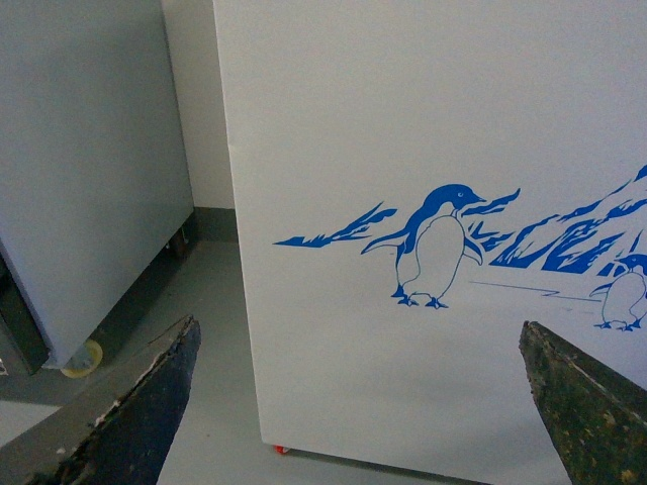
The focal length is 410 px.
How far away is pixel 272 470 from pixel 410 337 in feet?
1.092

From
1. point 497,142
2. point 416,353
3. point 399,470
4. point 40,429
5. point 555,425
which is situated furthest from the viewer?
point 399,470

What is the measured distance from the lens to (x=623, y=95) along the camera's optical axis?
278 millimetres

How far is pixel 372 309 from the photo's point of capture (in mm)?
404

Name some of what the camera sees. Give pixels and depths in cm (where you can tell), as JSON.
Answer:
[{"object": "fridge", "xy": [404, 152], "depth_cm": 32.2}, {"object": "plain grey cabinet", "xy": [82, 152]}]

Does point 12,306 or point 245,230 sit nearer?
point 245,230

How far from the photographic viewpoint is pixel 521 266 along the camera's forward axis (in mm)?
350

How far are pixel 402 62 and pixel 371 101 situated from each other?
0.115 ft

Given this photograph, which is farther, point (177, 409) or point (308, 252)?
point (308, 252)

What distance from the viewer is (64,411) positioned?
66 millimetres

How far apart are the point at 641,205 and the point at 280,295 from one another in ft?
1.055

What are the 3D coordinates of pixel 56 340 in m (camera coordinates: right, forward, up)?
(-0.419, 0.627, -0.144)

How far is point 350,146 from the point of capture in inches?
12.94

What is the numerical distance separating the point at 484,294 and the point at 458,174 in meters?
0.119

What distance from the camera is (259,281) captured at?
41.6 cm

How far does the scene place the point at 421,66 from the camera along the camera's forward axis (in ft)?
0.951

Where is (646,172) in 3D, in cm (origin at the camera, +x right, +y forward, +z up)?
(24.1, 29.8, 5.7)

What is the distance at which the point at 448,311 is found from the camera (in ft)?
1.268
